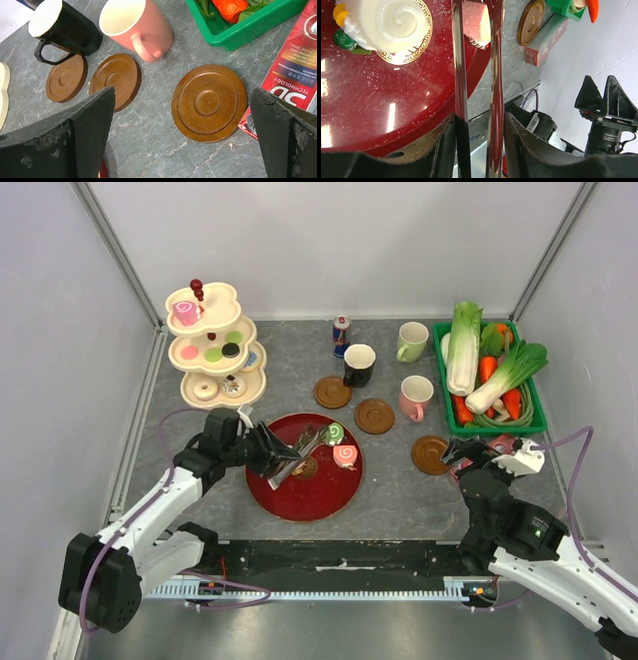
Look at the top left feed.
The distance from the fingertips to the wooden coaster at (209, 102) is 18.8 cm.
